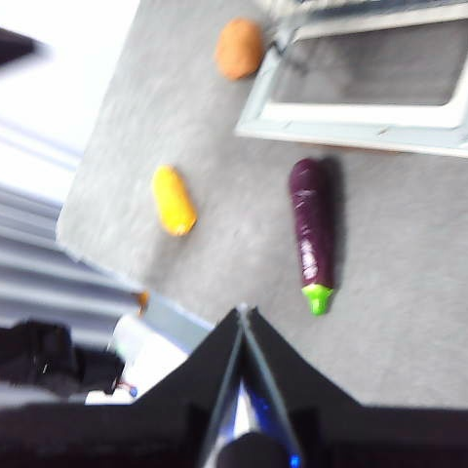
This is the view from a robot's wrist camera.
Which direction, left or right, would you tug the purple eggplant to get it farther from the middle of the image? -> right
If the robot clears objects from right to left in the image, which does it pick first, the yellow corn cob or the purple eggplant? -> the purple eggplant
